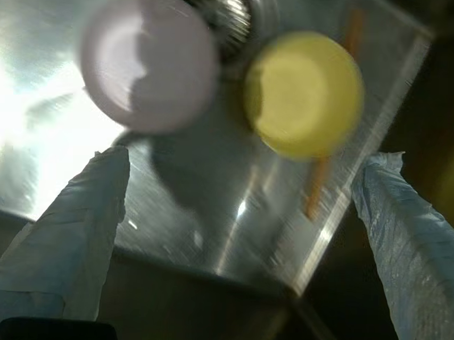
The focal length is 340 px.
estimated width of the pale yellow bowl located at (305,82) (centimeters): 12.9
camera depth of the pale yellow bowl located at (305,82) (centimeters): 37.1
